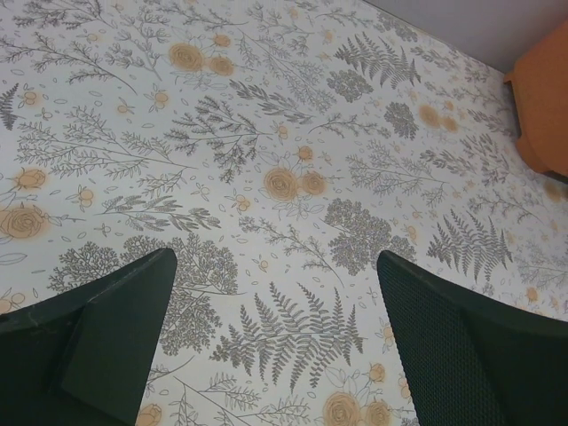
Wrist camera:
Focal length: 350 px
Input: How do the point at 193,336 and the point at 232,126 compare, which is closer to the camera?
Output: the point at 193,336
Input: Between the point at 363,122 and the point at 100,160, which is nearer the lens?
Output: the point at 100,160
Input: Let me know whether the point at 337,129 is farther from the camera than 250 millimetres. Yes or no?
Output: yes
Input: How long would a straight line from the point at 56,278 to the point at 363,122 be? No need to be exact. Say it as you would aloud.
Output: three hundred eighty-eight millimetres
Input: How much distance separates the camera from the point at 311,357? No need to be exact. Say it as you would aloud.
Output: three hundred thirty-three millimetres
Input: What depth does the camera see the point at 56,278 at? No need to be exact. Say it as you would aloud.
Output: two hundred seventy-seven millimetres
